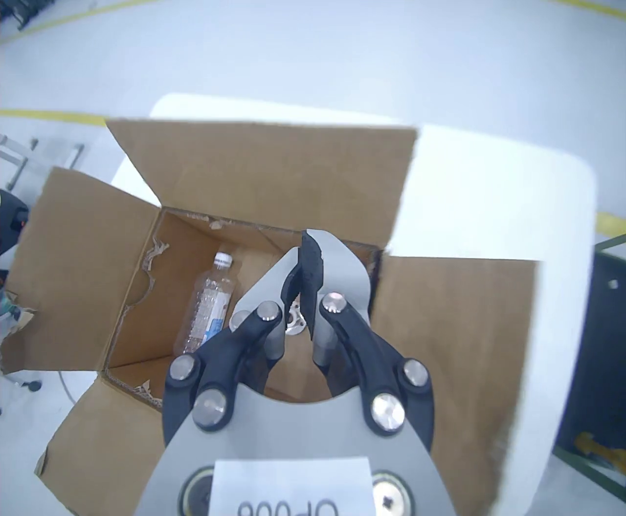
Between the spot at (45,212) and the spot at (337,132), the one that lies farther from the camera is the spot at (45,212).
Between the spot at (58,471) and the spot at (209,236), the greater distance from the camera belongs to the spot at (209,236).
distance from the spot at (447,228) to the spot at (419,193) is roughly 0.08 meters
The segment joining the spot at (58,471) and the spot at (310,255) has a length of 0.37 meters.
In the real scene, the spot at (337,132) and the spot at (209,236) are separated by 0.33 meters, point to point.
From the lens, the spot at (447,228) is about 0.39 meters away.
